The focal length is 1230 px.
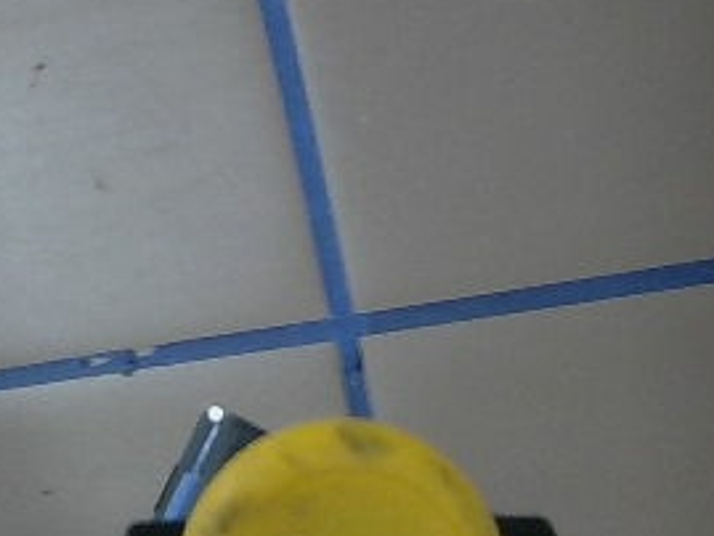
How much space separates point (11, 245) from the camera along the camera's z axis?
49.2cm

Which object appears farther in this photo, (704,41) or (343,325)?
(343,325)

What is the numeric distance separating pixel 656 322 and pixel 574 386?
0.136 feet

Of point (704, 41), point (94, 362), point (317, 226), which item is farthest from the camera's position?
point (94, 362)

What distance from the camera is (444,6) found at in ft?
1.45

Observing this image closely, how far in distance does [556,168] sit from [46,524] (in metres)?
0.27

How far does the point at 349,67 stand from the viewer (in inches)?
17.83

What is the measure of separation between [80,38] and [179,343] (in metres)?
0.13

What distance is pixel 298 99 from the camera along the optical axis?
0.46 meters

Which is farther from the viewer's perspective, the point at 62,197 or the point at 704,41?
the point at 62,197

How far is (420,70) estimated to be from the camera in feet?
1.48

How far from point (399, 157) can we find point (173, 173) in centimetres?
8.8

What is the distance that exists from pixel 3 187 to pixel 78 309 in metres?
0.06

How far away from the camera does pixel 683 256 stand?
1.572ft

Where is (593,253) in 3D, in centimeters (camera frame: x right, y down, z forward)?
(8.9, -0.6, 48.1)

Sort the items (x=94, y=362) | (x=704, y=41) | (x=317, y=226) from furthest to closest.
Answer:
(x=94, y=362)
(x=317, y=226)
(x=704, y=41)

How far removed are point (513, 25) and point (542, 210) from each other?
0.241 ft

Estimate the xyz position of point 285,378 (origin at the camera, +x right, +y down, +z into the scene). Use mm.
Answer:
(-30, 45, 512)

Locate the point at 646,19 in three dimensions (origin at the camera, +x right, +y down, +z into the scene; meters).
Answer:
(0.102, -0.088, 0.440)

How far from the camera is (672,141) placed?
45.9 cm

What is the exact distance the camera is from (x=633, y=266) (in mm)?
482

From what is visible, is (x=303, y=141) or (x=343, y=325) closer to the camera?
(x=303, y=141)

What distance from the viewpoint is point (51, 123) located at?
0.47 metres
